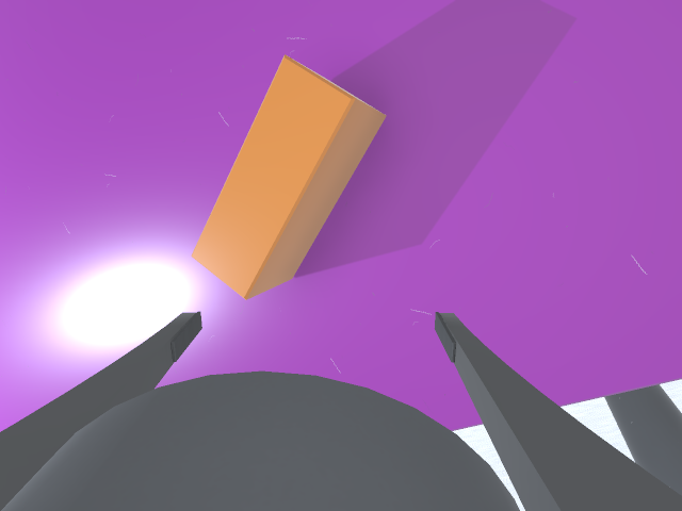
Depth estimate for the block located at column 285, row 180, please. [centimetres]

22.9 cm

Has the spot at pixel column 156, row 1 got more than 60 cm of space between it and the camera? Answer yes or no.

no

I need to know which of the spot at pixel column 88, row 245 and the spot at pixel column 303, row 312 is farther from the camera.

the spot at pixel column 88, row 245

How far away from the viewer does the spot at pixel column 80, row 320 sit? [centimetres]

40.2 cm

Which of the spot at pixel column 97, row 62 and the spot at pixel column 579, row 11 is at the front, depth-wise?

the spot at pixel column 579, row 11

